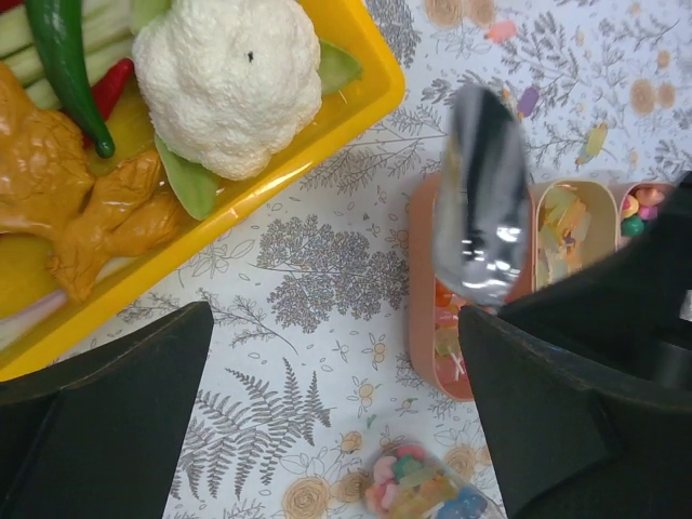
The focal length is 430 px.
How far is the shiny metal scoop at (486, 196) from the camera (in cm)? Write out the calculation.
True size: about 4.9 cm
Endpoints: (438, 193), (528, 199)
Size in pixels = sqrt((528 - 438)^2 + (199 - 193)^2) = 90 px
Depth = focal length * true size / size in pixels = 430 * 4.9 / 90 = 23.4 cm
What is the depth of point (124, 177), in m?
0.241
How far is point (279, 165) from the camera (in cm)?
25.8
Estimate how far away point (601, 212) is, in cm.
39.7
